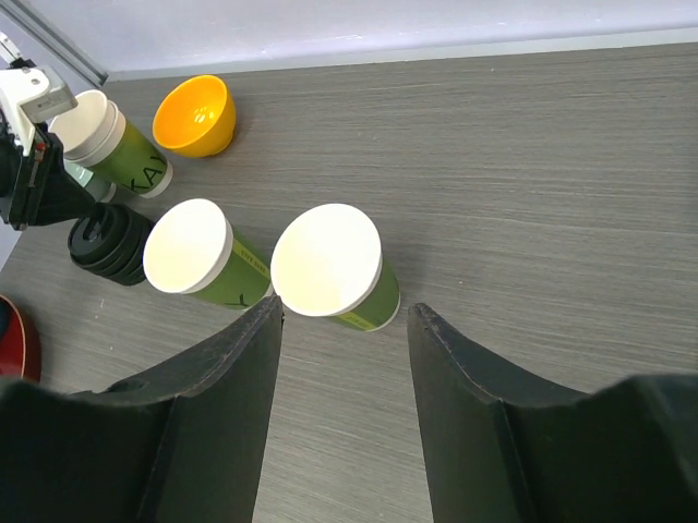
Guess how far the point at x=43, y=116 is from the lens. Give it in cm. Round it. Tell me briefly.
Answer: Around 38 centimetres.
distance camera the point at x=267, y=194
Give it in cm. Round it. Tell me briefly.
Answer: About 51 centimetres from the camera.
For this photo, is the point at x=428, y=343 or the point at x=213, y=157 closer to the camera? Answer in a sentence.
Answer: It's the point at x=428, y=343.
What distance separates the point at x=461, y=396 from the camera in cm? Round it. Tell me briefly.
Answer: Roughly 8 centimetres from the viewpoint.
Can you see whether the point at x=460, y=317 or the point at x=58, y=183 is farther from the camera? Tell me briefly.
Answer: the point at x=58, y=183
